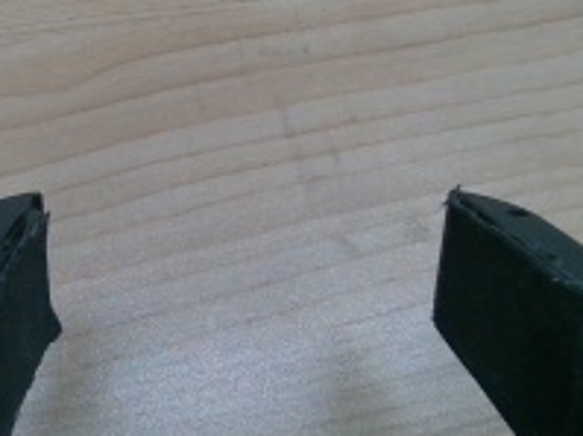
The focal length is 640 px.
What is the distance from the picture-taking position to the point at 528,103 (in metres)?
0.167

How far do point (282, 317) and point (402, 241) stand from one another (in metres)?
0.032

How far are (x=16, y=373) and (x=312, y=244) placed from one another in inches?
2.85

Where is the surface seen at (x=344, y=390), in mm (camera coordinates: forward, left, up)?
(126, -9, -33)

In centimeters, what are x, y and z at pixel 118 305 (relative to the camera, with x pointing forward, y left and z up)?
(12.5, 3.5, -1.8)

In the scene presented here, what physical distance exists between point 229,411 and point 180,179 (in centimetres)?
5.1

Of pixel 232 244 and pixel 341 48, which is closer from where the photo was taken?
pixel 232 244

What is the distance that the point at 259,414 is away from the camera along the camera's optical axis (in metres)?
0.121

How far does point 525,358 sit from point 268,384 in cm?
5.4

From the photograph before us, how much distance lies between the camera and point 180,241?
0.438ft

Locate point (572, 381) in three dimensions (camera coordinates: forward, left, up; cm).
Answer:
(7.6, -3.0, -1.8)

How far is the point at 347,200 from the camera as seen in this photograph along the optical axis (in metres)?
0.145

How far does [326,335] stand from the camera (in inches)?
5.13

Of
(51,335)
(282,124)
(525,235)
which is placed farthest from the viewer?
(282,124)

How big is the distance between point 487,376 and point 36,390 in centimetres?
7.8

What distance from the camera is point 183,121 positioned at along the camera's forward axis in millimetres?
147

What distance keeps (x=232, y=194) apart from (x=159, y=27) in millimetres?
51

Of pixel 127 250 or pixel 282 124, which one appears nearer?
pixel 127 250

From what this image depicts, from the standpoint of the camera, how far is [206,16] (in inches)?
6.40

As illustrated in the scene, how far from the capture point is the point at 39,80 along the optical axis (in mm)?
145

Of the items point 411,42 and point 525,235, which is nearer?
point 525,235

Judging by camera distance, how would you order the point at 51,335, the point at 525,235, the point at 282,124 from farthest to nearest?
1. the point at 282,124
2. the point at 51,335
3. the point at 525,235

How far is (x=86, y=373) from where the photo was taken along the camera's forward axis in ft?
0.386
